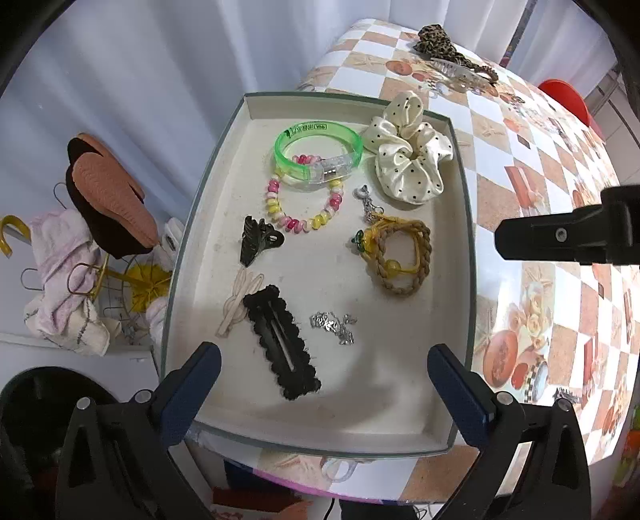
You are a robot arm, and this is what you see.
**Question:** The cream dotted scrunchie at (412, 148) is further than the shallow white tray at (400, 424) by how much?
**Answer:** Looks like 3.3 cm.

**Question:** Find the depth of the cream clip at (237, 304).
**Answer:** It's 17.5 cm away.

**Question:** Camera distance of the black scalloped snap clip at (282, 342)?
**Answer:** Its depth is about 16.7 cm.

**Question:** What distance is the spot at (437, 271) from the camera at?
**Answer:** Looks like 18.3 cm.

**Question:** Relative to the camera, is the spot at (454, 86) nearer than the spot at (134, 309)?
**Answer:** yes

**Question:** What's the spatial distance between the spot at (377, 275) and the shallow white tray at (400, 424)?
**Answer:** Around 11.9 cm.

